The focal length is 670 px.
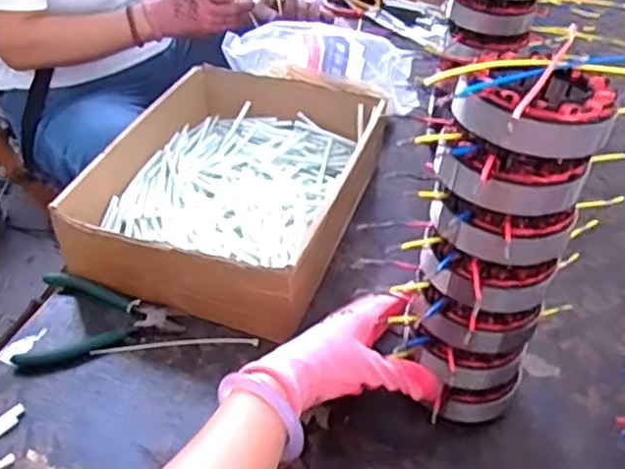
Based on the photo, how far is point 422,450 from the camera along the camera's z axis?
1.724ft

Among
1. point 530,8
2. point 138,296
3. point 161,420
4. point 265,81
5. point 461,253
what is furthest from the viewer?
point 265,81

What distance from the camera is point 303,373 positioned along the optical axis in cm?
46.9

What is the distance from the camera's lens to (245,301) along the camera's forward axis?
0.573 metres

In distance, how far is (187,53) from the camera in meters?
1.174

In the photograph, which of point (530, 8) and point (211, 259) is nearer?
point (211, 259)

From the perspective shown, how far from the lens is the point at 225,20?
945mm

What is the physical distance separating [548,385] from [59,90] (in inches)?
32.08

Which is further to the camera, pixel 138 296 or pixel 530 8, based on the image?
pixel 530 8

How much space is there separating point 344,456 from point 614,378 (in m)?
0.233

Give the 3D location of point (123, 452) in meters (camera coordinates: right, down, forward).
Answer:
(-0.145, 0.165, 0.504)

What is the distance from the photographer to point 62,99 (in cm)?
101.9

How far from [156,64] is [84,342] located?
0.654m

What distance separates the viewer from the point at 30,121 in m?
1.031

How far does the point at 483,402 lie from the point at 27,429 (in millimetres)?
353

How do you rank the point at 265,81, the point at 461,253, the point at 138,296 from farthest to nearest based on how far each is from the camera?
1. the point at 265,81
2. the point at 138,296
3. the point at 461,253

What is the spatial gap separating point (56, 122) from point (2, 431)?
0.623 meters

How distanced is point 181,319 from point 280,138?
10.69 inches

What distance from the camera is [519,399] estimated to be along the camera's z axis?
1.861 feet

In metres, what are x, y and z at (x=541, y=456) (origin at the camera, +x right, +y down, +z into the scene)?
(0.166, 0.163, 0.531)

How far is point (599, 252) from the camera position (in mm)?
704

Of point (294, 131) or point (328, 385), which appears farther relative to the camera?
point (294, 131)

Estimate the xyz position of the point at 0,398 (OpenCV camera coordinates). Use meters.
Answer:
(-0.257, 0.135, 0.530)
